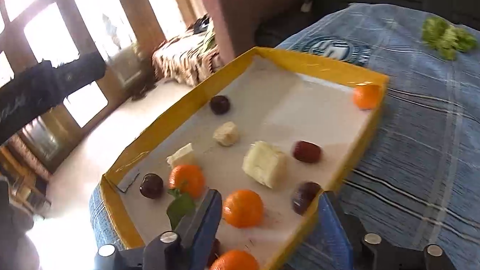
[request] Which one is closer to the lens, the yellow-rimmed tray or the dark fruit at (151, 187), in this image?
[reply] dark fruit
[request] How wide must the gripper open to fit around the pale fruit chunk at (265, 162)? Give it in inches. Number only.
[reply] 1.6
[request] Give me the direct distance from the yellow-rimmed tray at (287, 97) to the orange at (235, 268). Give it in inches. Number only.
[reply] 9.1
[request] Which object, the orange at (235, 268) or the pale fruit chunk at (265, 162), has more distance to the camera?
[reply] pale fruit chunk
